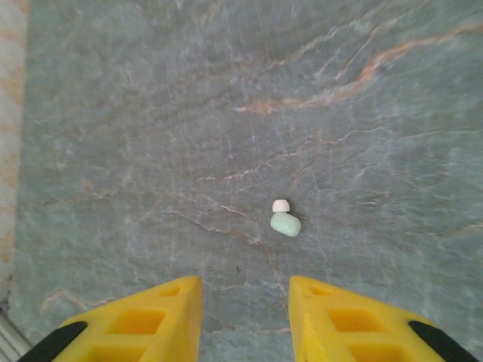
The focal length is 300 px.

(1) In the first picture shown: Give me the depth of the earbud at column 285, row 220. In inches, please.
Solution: 8
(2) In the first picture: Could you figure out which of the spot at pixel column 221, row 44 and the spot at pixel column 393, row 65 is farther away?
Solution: spot at pixel column 221, row 44
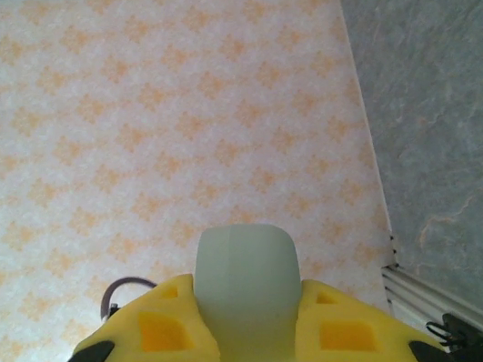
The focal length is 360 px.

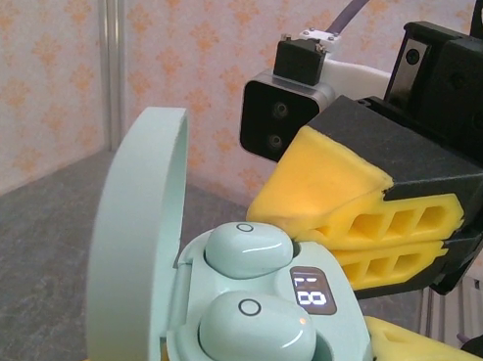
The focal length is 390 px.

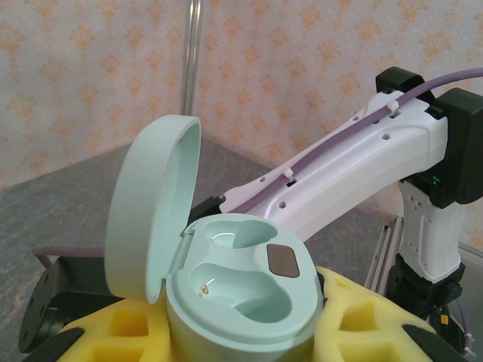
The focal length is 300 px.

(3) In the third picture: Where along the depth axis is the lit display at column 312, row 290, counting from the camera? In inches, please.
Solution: 3
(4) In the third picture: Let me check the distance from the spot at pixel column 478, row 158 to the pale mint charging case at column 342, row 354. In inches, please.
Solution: 4
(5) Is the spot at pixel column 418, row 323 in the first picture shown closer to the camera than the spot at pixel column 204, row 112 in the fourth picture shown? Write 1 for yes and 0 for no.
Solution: 1
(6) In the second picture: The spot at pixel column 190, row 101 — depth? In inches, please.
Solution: 29
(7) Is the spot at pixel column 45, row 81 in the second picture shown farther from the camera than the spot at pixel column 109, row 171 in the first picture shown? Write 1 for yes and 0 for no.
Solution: 1
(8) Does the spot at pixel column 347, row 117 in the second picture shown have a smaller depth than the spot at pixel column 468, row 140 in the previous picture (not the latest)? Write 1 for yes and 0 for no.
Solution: 0
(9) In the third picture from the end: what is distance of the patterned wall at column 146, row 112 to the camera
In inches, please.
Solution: 29
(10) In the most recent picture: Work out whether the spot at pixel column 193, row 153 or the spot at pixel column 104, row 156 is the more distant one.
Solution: spot at pixel column 104, row 156
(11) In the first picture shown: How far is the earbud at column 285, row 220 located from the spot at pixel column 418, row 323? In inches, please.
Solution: 5
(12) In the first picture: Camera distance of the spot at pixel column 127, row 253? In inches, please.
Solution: 12
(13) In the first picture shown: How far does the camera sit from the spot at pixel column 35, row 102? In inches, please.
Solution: 16
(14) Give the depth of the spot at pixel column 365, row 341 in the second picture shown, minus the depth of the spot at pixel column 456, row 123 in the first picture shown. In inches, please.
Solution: -4
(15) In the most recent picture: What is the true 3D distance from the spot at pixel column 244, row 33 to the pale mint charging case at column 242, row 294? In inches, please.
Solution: 34
